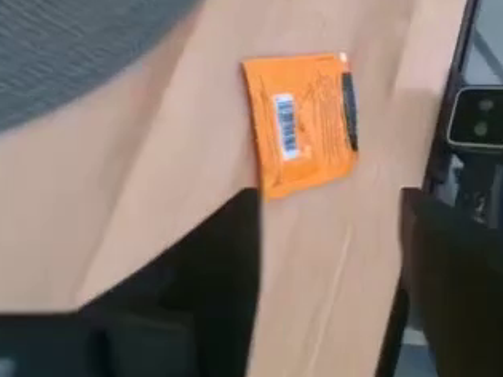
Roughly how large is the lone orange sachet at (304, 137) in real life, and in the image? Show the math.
Actual span: about 6.5 cm
Edge pixels: (293, 57), (312, 186)
Span in pixels = sqrt((312 - 293)^2 + (186 - 57)^2) = 130 px
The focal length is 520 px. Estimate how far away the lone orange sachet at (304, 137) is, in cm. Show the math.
Distance from the camera = focal length * actual span / span in pixels = 520 * 6.5 / 130 = 26.0 cm
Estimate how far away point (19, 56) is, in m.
0.167
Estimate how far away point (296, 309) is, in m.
0.258
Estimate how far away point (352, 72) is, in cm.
29.0
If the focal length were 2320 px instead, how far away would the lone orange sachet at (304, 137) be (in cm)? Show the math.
Distance from the camera = focal length * actual span / span in pixels = 2320 * 6.5 / 130 = 116.0 cm
